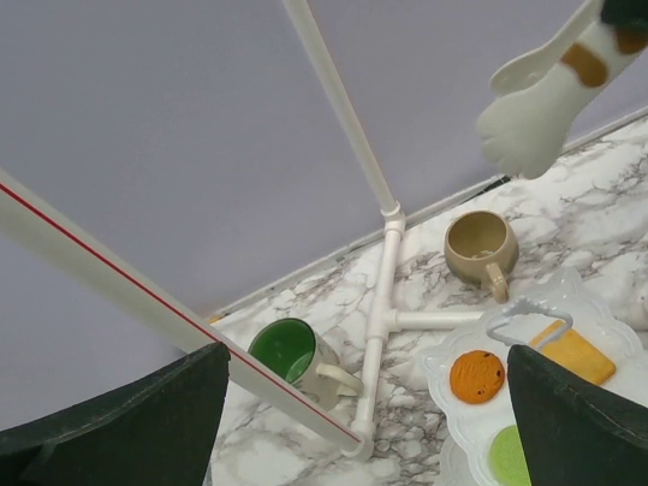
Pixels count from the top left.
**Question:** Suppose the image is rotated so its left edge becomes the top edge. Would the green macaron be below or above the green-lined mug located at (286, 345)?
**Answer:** below

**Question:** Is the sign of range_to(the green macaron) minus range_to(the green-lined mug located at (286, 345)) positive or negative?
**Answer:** negative

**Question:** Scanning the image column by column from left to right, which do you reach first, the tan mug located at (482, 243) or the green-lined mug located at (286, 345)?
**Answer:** the green-lined mug

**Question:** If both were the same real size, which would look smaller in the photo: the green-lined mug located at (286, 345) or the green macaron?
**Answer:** the green-lined mug

